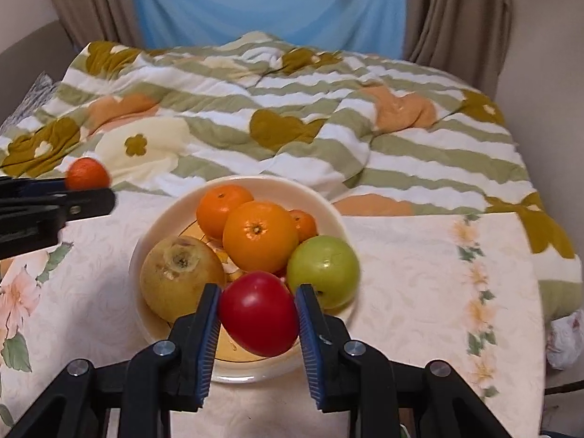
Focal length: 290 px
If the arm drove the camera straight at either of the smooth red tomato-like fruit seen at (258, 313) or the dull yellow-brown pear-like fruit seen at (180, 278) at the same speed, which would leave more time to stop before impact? the dull yellow-brown pear-like fruit
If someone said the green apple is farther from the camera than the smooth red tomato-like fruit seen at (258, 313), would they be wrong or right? right
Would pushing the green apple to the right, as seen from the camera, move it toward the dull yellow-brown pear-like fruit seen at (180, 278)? no
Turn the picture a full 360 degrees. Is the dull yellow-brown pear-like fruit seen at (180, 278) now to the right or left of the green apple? left
